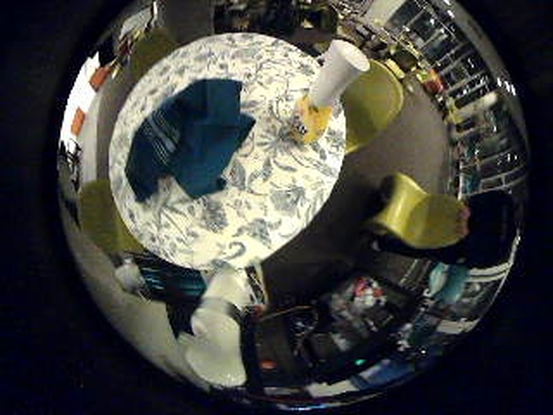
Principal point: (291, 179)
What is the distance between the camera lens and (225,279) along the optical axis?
0.261 metres

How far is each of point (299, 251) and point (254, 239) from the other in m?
1.015

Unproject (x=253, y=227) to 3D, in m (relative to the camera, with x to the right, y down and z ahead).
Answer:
(-0.101, 0.129, 0.287)

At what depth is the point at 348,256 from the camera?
3.896ft

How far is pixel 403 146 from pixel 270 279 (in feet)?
8.270

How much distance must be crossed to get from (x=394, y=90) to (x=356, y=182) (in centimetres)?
103.8

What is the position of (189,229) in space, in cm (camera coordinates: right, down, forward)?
(-26.1, 13.7, 24.6)

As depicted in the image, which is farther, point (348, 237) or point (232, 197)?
point (348, 237)

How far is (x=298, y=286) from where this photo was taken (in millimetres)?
1024

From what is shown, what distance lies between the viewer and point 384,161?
150.7cm

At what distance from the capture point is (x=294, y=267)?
106.5cm

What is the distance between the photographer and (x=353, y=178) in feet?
4.474

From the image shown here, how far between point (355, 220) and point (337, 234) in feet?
0.812

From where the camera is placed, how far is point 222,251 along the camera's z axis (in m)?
0.257

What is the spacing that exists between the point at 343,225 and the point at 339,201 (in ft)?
0.844

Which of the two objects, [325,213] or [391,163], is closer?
[325,213]

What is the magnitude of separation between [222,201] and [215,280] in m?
0.236

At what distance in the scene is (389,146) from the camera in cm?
159.3

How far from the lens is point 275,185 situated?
317 mm

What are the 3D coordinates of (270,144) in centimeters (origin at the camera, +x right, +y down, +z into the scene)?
(-6.6, -7.6, 33.4)

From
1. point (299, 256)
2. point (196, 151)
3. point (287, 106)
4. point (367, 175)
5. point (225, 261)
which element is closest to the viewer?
point (196, 151)

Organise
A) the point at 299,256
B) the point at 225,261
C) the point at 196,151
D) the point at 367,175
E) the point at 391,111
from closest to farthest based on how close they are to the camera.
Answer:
the point at 196,151
the point at 225,261
the point at 391,111
the point at 299,256
the point at 367,175

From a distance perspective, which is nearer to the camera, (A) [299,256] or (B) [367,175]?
(A) [299,256]
